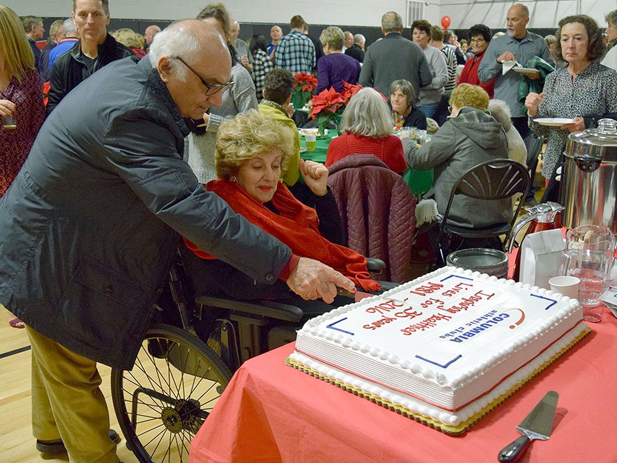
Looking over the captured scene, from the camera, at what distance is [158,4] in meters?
9.08

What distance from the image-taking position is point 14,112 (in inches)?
129

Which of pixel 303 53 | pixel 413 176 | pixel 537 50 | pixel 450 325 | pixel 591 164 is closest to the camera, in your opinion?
pixel 450 325

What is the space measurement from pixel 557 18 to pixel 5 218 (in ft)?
48.2

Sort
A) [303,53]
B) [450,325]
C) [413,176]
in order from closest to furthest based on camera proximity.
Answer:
[450,325]
[413,176]
[303,53]

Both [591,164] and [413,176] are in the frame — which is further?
[413,176]

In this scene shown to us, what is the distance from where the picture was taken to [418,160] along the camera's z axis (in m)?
3.66

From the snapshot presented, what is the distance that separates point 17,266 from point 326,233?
1.07 meters

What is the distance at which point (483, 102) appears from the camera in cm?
373

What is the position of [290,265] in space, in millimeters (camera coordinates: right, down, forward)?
(-45, 84, 1528)

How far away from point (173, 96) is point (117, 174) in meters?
0.25

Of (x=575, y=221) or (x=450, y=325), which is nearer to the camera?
(x=450, y=325)

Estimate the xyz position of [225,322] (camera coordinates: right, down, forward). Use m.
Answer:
(-0.24, 0.26, 1.75)

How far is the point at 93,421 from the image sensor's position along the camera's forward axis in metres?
1.98

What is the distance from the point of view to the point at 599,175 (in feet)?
5.41

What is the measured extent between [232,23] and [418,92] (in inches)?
79.8

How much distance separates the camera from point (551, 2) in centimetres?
1395

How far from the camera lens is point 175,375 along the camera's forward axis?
2816 millimetres

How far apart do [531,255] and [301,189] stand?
4.11 feet

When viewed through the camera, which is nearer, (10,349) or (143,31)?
(10,349)

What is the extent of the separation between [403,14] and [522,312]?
14.1 metres

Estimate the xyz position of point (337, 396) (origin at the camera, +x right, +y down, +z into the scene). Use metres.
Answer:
(0.05, 0.30, 1.11)

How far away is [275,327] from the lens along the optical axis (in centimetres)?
171
